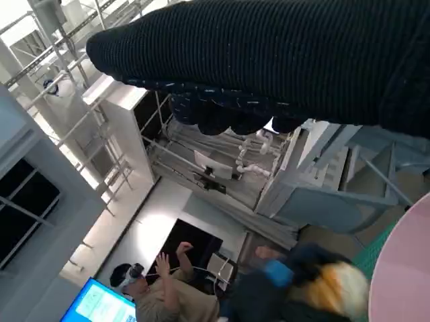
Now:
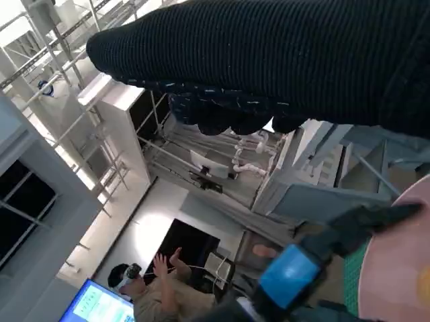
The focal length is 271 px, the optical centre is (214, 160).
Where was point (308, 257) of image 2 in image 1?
moved
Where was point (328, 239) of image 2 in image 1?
moved
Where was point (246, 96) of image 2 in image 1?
on the gripper
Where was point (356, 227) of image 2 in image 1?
moved
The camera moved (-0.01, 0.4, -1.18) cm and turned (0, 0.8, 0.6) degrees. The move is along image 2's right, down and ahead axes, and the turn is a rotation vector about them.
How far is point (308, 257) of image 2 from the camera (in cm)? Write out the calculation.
Match in image 1: it moved, so can't triangulate
Depth by eye ≈ 20.1 cm
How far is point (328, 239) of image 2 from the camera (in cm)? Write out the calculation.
Match in image 1: it moved, so can't triangulate
Depth by eye ≈ 20.8 cm
